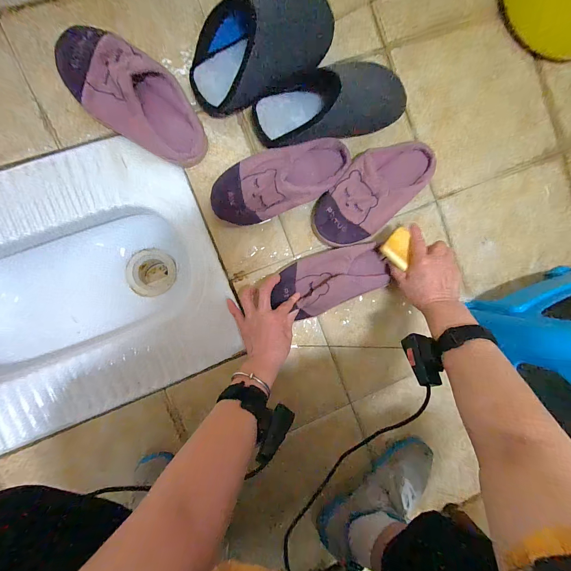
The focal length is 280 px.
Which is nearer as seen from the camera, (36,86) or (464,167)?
(36,86)

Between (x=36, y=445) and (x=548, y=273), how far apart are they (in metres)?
0.995

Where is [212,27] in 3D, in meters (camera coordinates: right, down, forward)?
(-0.106, -0.375, 0.406)

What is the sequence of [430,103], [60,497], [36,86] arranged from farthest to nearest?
[430,103] → [36,86] → [60,497]

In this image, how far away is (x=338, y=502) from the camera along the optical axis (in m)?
0.491

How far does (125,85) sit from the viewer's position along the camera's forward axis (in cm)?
42.5

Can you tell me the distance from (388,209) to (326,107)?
200mm

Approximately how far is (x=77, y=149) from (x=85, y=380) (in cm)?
39.0

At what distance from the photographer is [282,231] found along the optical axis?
1.654 ft

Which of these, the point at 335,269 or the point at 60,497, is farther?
the point at 335,269

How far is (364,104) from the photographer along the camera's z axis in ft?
1.549

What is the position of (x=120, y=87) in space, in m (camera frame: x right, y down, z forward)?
(-0.252, -0.303, 0.426)

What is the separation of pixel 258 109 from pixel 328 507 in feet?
2.219

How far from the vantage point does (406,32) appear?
1.695ft

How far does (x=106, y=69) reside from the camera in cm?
41.9

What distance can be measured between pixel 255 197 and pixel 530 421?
43.7 cm

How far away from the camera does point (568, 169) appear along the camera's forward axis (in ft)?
1.878

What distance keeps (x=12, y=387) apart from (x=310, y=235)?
0.568m

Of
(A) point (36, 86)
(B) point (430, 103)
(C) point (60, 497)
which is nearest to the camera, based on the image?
(C) point (60, 497)

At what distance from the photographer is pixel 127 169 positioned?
1.523ft

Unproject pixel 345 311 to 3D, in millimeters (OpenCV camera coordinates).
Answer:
(113, 49, 524)

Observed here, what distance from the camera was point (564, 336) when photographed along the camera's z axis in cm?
38.9

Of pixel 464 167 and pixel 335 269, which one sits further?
pixel 464 167
